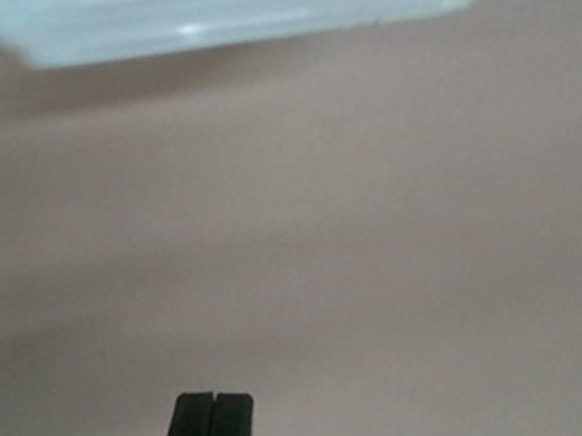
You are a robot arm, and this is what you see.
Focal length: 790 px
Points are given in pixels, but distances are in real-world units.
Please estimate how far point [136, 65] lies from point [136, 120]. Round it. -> Approx. 2 centimeters
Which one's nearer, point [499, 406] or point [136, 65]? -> Point [136, 65]
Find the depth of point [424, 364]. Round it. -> Approx. 31 centimeters
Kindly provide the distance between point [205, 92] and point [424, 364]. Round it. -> Approx. 14 centimeters
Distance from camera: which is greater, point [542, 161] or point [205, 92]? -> Point [542, 161]
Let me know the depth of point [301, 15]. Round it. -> Approx. 19 centimeters
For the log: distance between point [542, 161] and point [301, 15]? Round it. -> Approx. 15 centimeters
